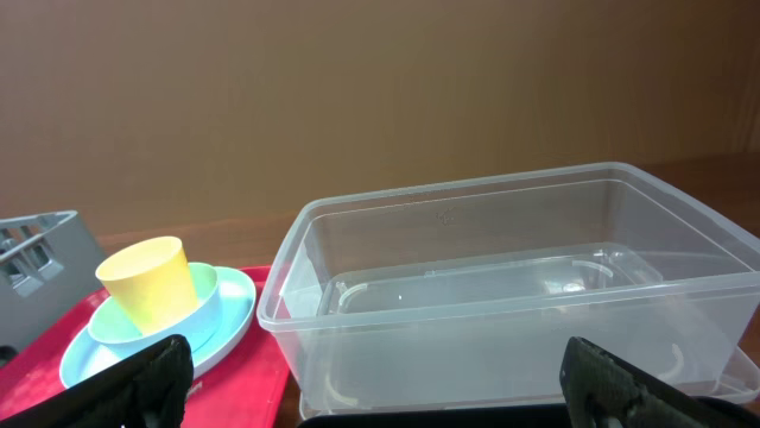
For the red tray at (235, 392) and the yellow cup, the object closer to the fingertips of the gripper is the red tray.
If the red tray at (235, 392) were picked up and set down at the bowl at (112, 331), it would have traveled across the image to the left.
